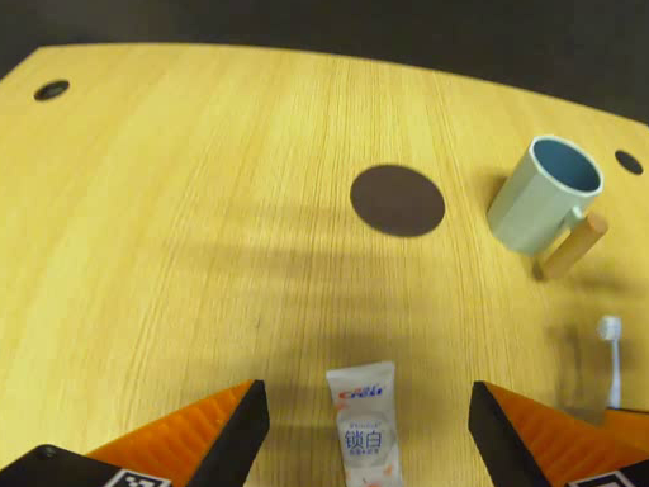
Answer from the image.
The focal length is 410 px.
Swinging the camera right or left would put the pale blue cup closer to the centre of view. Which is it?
Right.

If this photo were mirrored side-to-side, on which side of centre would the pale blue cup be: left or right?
Left.

